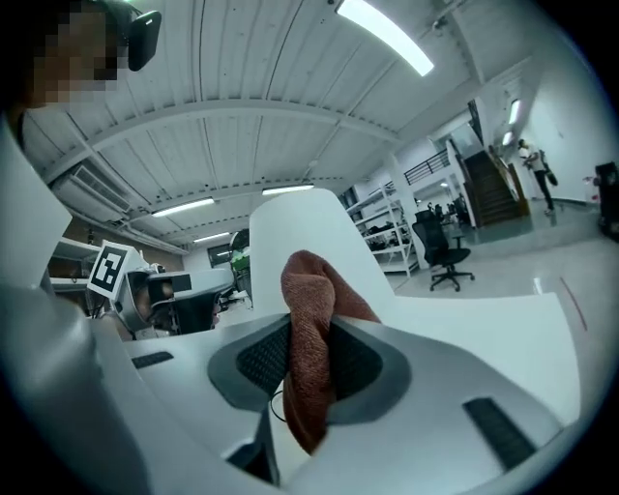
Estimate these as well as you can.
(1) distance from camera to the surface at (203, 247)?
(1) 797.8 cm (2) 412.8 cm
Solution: 2
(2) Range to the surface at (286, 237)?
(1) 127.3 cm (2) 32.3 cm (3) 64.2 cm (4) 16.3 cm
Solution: 4
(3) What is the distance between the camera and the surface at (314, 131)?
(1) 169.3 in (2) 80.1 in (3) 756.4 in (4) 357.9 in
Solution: 2
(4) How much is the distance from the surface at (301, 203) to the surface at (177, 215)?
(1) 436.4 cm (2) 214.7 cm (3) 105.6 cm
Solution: 1
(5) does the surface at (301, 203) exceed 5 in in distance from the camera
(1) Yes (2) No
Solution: 1
